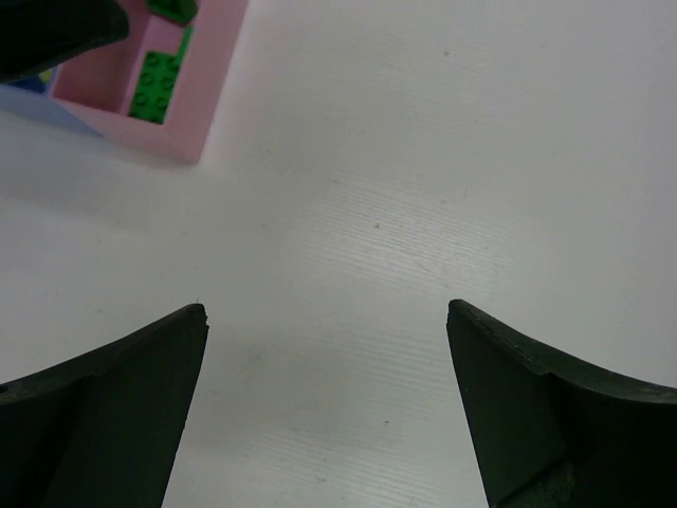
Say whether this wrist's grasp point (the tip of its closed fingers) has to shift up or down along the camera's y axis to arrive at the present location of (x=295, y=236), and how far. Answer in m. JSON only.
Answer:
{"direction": "up", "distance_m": 0.035}

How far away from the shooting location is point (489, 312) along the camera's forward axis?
321 mm

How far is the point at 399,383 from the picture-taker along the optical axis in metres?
0.314

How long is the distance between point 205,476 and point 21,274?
204 millimetres

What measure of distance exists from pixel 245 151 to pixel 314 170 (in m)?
0.056

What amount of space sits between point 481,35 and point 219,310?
305 mm

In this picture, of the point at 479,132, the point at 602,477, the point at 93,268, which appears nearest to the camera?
the point at 602,477

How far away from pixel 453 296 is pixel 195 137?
0.226 metres

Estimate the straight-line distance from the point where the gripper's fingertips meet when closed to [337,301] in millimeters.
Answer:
169

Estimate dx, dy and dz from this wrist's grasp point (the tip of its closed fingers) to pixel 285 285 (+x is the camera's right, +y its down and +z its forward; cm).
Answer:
(-3.7, 0.2, 16.8)

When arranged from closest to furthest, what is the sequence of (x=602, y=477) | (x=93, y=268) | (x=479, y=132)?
(x=602, y=477), (x=93, y=268), (x=479, y=132)

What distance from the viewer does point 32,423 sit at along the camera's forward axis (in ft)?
0.215

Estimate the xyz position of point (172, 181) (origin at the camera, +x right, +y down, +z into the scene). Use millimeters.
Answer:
(-129, -58, 321)

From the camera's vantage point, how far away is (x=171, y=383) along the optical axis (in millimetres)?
118

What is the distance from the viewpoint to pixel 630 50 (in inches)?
13.60

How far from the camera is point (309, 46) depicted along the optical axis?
1.098ft

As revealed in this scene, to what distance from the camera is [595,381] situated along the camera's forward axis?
0.076 metres

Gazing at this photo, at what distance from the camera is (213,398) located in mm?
308

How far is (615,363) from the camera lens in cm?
32.2

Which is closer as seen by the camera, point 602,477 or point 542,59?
point 602,477

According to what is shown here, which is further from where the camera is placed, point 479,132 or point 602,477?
point 479,132

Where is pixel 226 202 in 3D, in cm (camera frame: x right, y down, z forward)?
(-8.7, -4.2, 32.1)

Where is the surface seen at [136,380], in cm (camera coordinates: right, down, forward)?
(-4.9, 2.9, 9.9)

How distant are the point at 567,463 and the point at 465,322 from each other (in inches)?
2.25

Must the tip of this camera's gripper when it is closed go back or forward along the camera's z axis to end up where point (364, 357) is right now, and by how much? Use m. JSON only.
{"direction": "forward", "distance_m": 0.166}

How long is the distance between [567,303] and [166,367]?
30.8 centimetres
